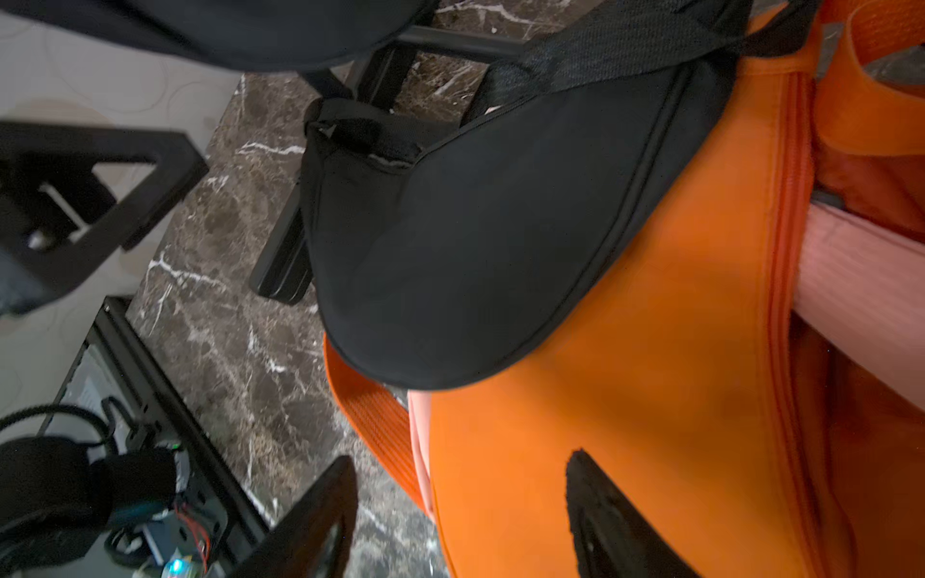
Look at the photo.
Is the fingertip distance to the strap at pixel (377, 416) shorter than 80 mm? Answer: No.
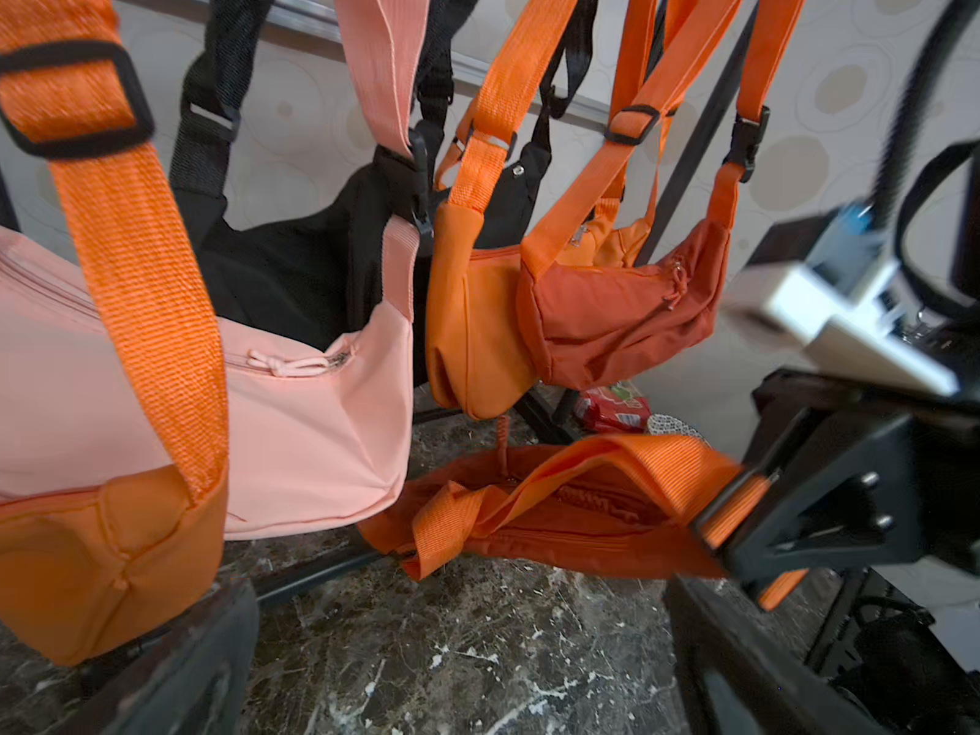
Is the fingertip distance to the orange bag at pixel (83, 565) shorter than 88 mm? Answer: No.
